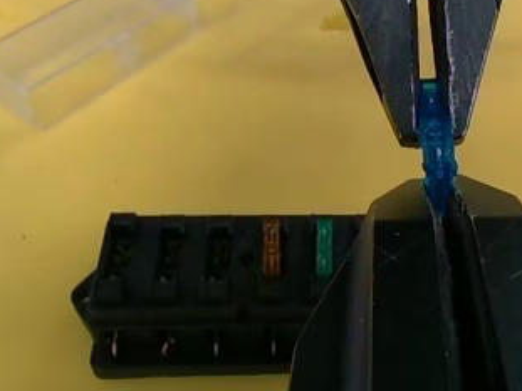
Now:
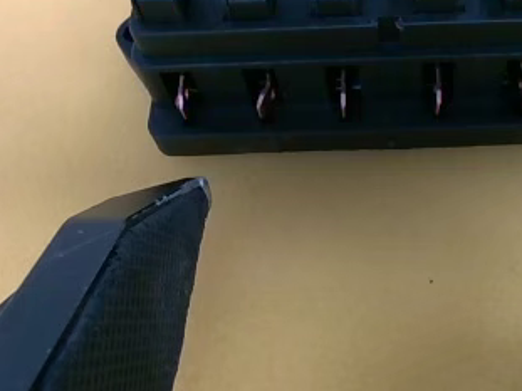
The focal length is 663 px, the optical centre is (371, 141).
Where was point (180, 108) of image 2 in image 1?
[113, 352]
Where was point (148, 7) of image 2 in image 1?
[102, 296]
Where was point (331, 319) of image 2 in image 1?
out of view
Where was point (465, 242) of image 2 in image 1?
out of view
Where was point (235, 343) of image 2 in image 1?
out of view
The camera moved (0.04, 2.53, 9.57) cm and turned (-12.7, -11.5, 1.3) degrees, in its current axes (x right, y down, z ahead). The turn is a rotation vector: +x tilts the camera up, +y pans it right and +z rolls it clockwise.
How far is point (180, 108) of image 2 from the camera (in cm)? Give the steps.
Match in image 1: (113, 352)
Lens distortion: small
With the camera's turn undone = (113, 352) rotated by (12.7, 11.5, -1.3) degrees = (268, 195)
Parallax in x = 268 − 180 = 88 px
Pixels from centre = 268 − 371 = -103 px
Depth = (focal length × move right − pixels from centre × move ahead) / parallax = (663 × 0.04 − (-103) × 9.57) / 88 = (26.52 − (-985.71)) / 88 = 1012.23 / 88 = 11.5 cm
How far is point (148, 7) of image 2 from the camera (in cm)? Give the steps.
Match in image 1: (102, 296)
Lens distortion: small
With the camera's turn undone = (102, 296) rotated by (12.7, 11.5, -1.3) degrees = (254, 146)
Parallax in y = 146 − 7 = 139 px
Pixels from centre = 146 − 141 = 5 px
Depth = (focal length × move down − pixels from centre × move ahead) / parallax = (663 × 2.53 − 5 × 9.57) / 139 = (1677.39 − 47.85) / 139 = 1629.54 / 139 = 11.7 cm
